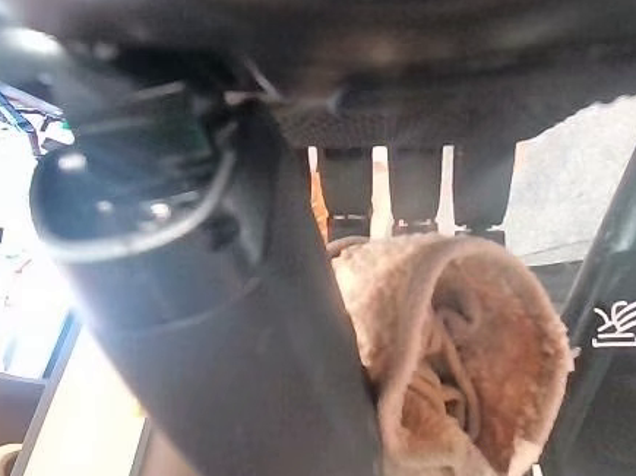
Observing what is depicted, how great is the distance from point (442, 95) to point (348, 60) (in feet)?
0.046

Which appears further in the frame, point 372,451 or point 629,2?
point 372,451

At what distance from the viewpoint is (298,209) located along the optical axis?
0.062 metres

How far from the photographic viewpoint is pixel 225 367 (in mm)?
63

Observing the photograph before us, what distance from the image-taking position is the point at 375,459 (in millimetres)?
80

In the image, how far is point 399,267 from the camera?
0.086m

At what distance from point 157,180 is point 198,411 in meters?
0.035

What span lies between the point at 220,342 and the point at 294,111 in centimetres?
3.3

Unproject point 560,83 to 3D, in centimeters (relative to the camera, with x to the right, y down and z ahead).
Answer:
(3.1, -2.0, 5.5)

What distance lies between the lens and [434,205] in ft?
0.369

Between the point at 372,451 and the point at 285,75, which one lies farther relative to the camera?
the point at 372,451

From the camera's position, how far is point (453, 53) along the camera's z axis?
5.1cm

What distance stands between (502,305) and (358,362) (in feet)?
0.134

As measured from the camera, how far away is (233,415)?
6.8 cm

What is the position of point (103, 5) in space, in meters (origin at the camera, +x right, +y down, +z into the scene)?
(-0.022, -0.024, 0.050)

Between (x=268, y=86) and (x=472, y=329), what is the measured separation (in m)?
0.071

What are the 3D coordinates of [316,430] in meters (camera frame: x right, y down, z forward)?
(0.000, 0.032, 0.072)

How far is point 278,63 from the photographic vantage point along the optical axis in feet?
0.178

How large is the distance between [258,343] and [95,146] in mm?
31

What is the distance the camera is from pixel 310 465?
3.00 inches

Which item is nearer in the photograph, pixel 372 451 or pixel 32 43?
pixel 32 43
